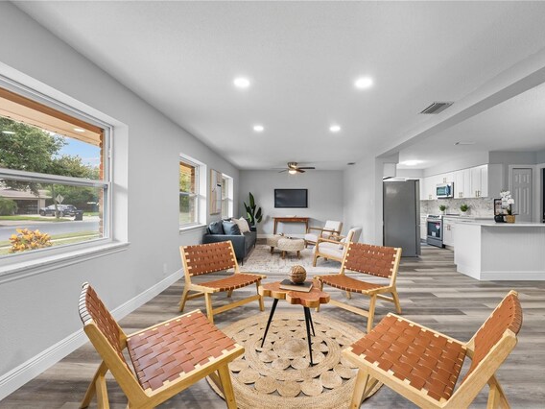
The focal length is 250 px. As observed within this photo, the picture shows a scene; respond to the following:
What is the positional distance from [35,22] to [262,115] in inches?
86.9

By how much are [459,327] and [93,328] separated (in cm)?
291

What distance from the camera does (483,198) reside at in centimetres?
614

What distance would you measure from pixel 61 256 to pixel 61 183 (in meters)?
0.62

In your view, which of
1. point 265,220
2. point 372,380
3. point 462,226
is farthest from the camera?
point 265,220

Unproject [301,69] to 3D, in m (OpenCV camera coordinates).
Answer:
(0.27, -1.20, 2.24)

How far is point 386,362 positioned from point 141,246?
108 inches

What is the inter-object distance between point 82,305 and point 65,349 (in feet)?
4.28

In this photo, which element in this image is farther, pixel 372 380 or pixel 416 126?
pixel 416 126

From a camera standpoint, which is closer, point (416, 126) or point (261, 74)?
point (261, 74)

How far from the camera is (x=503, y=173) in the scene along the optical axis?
221 inches

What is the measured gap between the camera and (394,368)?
1.21 meters

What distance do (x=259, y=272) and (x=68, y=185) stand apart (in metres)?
2.98

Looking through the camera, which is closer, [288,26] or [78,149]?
[288,26]

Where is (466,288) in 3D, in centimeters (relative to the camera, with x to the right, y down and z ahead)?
(280, 120, 349)

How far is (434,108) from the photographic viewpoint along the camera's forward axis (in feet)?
9.87

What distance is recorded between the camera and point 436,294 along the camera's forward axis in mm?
3265

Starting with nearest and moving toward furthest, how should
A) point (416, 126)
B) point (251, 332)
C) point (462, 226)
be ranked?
point (251, 332) → point (416, 126) → point (462, 226)

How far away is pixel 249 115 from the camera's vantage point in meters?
3.44

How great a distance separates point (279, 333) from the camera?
2279mm

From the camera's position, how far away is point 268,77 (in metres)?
2.39

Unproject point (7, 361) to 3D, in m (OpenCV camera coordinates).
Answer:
(-1.61, 0.96, 1.64)

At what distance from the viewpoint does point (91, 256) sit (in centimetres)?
227
